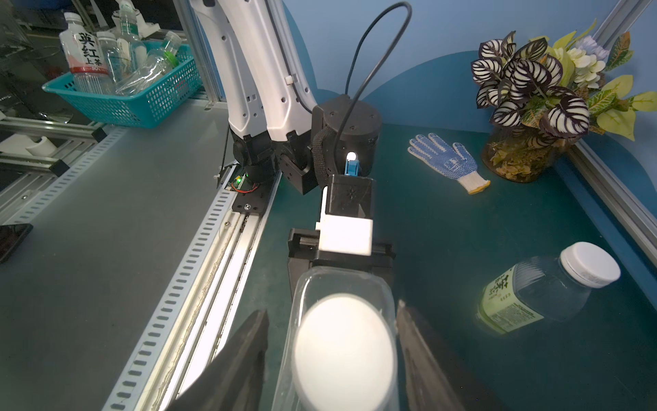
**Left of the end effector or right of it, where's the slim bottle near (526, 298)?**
Right

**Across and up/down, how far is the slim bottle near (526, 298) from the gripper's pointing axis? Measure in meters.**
Right 0.239 meters and down 0.151 meters

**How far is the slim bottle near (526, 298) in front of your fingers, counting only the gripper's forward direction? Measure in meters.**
Approximately 0.141 meters

